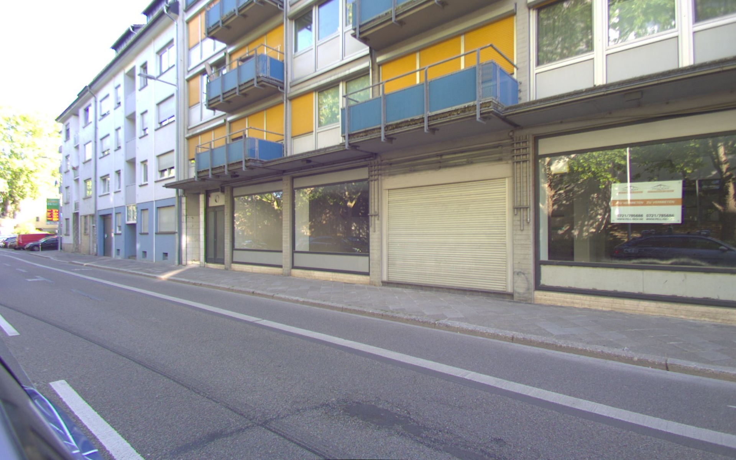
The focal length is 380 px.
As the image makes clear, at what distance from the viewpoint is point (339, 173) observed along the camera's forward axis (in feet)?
38.3

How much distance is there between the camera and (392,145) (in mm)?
9495

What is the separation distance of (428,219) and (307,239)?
545 centimetres

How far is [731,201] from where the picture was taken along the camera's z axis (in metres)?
15.9

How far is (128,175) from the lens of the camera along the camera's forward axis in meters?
24.9

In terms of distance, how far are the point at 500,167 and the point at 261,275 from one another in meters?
9.34

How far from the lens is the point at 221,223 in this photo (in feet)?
53.7

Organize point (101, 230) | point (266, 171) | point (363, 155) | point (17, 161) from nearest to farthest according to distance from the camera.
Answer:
point (363, 155) < point (266, 171) < point (101, 230) < point (17, 161)

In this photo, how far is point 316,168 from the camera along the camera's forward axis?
39.4 feet

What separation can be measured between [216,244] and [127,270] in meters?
5.10

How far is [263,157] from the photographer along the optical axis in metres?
12.6

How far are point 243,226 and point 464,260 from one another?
10.4 m

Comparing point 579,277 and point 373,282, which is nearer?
point 579,277

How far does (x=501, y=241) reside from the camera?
833cm

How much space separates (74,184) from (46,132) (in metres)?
57.7

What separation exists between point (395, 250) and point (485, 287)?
260 centimetres

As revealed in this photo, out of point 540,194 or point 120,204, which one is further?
point 120,204

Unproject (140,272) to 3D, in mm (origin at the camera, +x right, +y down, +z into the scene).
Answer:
(-9886, 1894, 17076)

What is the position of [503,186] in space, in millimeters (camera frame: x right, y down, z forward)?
(3059, -886, 8303)

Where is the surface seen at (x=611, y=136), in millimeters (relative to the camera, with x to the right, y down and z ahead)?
(4543, -1638, 6974)

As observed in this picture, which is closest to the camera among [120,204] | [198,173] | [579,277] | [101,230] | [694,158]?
[579,277]

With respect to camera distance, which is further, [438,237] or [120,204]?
[120,204]

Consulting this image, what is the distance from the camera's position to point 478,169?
8.67 metres
